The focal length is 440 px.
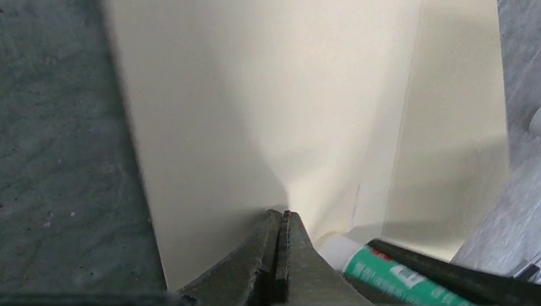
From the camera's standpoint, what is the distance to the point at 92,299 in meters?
0.035

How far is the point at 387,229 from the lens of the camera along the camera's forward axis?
20.9 centimetres

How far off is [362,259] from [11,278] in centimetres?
11.2

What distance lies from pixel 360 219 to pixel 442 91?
6.7 centimetres

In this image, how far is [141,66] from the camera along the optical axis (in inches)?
3.93

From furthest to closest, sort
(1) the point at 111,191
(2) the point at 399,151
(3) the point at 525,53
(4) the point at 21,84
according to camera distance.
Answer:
(3) the point at 525,53, (2) the point at 399,151, (1) the point at 111,191, (4) the point at 21,84

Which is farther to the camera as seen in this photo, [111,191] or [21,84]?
[111,191]

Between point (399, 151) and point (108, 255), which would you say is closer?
point (108, 255)

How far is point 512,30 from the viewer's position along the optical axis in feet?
0.700

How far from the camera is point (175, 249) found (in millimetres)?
128

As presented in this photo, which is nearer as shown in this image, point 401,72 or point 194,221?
point 194,221

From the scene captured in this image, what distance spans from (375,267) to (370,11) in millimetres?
90

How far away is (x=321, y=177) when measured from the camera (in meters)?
0.159

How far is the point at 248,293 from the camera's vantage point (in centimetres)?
7.8

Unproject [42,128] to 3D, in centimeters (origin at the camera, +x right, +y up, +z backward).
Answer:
(-4.6, 0.5, -9.3)

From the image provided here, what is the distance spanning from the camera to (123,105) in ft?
0.334

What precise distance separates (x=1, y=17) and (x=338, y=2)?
0.085 meters

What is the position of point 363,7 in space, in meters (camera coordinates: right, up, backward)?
(0.029, 0.045, -0.137)

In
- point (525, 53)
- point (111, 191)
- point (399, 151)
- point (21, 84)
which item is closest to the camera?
point (21, 84)

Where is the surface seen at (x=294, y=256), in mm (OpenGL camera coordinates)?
(6, -23, -99)

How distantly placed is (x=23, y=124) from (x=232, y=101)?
49mm

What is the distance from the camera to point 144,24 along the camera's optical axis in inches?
3.79

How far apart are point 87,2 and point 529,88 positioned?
0.861 ft
